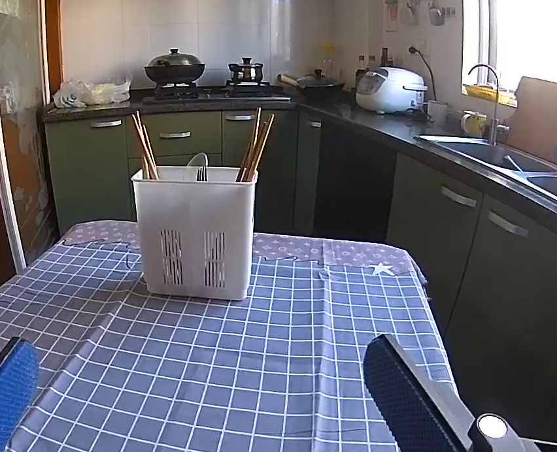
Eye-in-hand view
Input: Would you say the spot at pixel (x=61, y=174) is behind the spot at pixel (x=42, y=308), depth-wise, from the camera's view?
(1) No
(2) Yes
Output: (2) Yes
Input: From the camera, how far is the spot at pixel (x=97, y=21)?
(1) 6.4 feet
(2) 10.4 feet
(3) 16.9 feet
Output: (1) 6.4 feet
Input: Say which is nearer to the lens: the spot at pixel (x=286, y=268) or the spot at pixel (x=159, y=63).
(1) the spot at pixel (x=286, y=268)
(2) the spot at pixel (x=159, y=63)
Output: (1) the spot at pixel (x=286, y=268)
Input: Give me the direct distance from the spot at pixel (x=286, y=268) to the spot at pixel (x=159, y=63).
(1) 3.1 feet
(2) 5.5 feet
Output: (2) 5.5 feet
